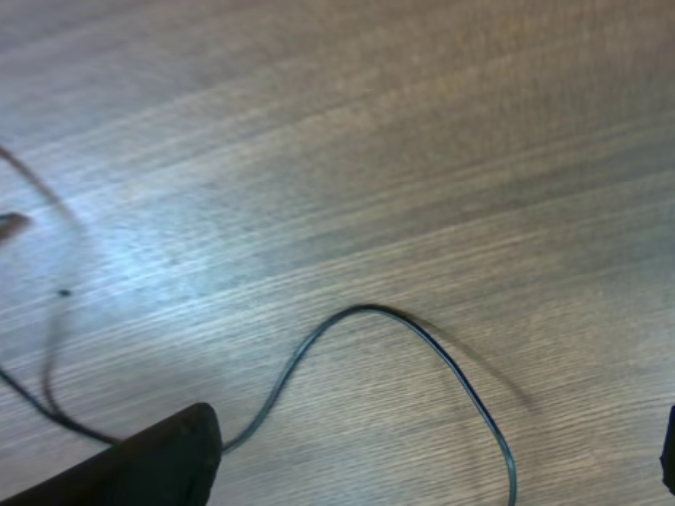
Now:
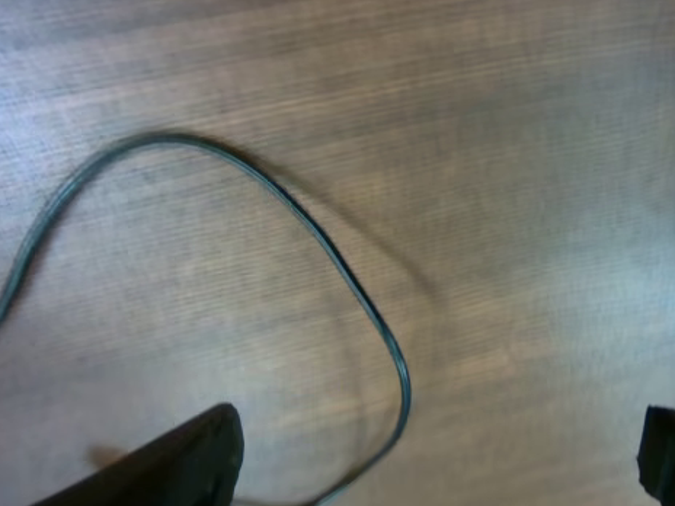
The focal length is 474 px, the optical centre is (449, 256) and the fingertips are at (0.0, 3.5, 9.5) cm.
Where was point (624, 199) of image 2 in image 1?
[671, 334]
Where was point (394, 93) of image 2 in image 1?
[498, 274]
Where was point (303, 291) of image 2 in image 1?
[440, 405]
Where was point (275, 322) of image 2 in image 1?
[420, 426]
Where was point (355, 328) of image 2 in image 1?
[475, 431]
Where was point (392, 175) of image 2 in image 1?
[497, 322]
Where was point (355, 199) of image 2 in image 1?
[474, 341]
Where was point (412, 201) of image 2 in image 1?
[511, 339]
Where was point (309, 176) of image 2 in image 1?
[445, 328]
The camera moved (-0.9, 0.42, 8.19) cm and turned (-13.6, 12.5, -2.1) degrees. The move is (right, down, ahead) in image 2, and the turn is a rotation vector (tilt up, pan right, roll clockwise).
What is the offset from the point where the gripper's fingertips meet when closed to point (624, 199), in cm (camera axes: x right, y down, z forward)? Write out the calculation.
In image 1: (671, 334)
Lens distortion: small
With the camera's turn undone = (671, 334) rotated by (13.6, -12.5, 2.1) degrees = (552, 224)
Parallax in x = 552 - 624 = -72 px
Pixels from centre = 552 - 449 = 103 px
Depth = (focal length * move right - pixels from centre * move ahead) / parallax = (474 * (-0.9) - 103 * 8.19) / (-72) = (-426.6 - 843.57) / (-72) = -1270.17 / (-72) = 17.6 cm
Right of the camera = (x - centre x) * depth / focal length = (624 - 449) * 17.6 / 474 = 6.5 cm
Down from the camera = (y - centre y) * depth / focal length = (199 - 256) * 17.6 / 474 = -2.1 cm
From the fingertips = (right, down, depth) - fingertips = (6.5, -2.1, 17.6) - (0.0, 3.5, 9.5) = (6.5, -5.6, 8.1) cm
Between the fingers? no
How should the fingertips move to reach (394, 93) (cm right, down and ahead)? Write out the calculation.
In image 1: (498, 274)
Lens distortion: small
With the camera's turn undone = (498, 274) rotated by (13.6, -12.5, 2.1) degrees = (395, 160)
Parallax in y = 160 - 93 = 67 px
Pixels from centre = 160 - 256 = -96 px
Depth = (focal length * move down - pixels from centre * move ahead) / parallax = (474 * 0.42 - (-96) * 8.19) / 67 = (199.08 - (-786.24)) / 67 = 985.32 / 67 = 14.7 cm
Right of the camera = (x - centre x) * depth / focal length = (394 - 449) * 14.7 / 474 = -1.7 cm
Down from the camera = (y - centre y) * depth / focal length = (93 - 256) * 14.7 / 474 = -5.1 cm
From the fingertips = (right, down, depth) - fingertips = (-1.7, -5.1, 14.7) - (0.0, 3.5, 9.5) = (-1.7, -8.6, 5.2) cm
Between the fingers? no
